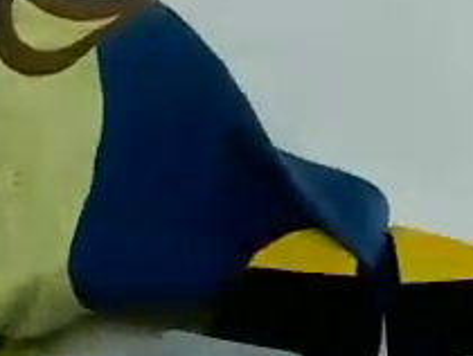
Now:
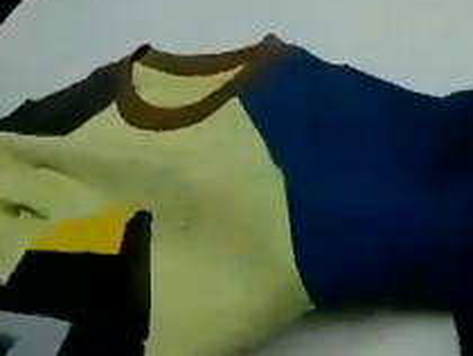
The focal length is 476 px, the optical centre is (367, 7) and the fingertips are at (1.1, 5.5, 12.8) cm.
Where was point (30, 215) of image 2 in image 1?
out of view
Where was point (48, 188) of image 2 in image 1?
out of view
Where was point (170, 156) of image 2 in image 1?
[20, 104]
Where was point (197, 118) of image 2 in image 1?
[58, 66]
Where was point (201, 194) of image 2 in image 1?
[38, 150]
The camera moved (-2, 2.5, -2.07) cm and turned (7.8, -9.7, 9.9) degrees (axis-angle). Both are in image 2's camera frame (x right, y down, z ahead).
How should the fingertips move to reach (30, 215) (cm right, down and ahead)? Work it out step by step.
In image 1: out of view, so can't triangulate
Estimated depth ≈ 22.6 cm
Right of the camera ≈ -21.6 cm
Down from the camera ≈ 13.3 cm
Offset = (right, down, depth) - fingertips = (-21.6, 13.3, 22.6) - (1.1, 5.5, 12.8) = (-22.7, 7.8, 9.8) cm
Between the fingers? no
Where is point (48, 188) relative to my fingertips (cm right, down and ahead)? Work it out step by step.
In image 1: out of view, so can't triangulate
Estimated depth ≈ 23.3 cm
Right of the camera ≈ -20.0 cm
Down from the camera ≈ 11.3 cm
Offset = (right, down, depth) - fingertips = (-20.0, 11.3, 23.3) - (1.1, 5.5, 12.8) = (-21.1, 5.8, 10.5) cm
Between the fingers? no
